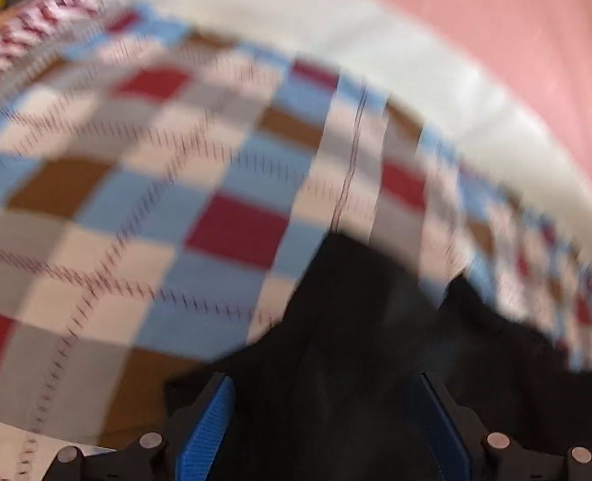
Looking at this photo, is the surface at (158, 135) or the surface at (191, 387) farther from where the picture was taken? the surface at (158, 135)
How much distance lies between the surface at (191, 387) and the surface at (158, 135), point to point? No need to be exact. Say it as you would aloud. twenty-one centimetres
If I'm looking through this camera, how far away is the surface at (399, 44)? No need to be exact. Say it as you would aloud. thirty-nine centimetres
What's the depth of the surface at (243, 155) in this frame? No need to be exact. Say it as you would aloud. twenty-nine centimetres
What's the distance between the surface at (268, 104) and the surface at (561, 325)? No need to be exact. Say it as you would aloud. sixty-four centimetres
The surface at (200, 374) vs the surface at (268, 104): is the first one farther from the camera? nope
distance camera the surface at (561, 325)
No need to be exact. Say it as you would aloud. forty-four centimetres
